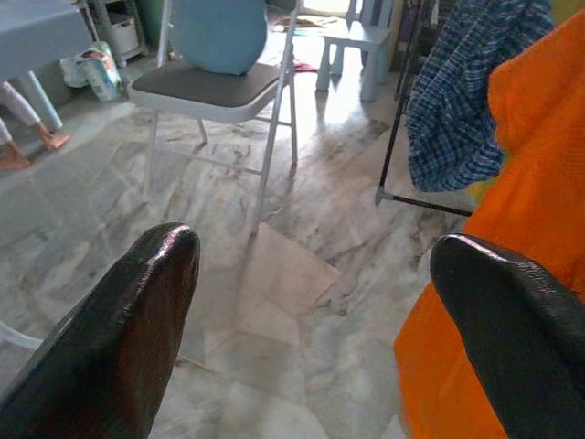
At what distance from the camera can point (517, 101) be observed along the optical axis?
1.256 feet

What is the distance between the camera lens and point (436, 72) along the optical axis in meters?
0.733

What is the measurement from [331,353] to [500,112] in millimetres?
690

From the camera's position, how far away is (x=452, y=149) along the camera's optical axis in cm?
75.7

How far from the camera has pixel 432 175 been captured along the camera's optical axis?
844 mm

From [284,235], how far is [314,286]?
0.213 metres

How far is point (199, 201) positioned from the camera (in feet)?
4.207

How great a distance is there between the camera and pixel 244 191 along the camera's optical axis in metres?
1.333

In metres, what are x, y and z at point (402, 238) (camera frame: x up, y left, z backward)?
(-0.057, -0.344, -1.207)

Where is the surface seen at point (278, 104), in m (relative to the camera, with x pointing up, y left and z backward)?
(0.336, 0.052, -1.079)

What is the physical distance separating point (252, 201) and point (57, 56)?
88.9 cm

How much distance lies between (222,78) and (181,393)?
2.707ft

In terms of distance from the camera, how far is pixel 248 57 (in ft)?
3.450

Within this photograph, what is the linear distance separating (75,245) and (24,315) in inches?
9.52

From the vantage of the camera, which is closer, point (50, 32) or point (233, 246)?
point (50, 32)

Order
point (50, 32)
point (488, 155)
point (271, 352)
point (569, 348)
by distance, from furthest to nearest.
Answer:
1. point (271, 352)
2. point (488, 155)
3. point (50, 32)
4. point (569, 348)

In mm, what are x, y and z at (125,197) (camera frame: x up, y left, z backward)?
(81, 589, -1284)

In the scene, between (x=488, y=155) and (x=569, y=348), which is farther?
(x=488, y=155)

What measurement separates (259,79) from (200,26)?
209mm

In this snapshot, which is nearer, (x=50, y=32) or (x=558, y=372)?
(x=558, y=372)

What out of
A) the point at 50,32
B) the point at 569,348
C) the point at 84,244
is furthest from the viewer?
the point at 84,244

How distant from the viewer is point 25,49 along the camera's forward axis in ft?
1.287

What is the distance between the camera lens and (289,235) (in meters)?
1.189
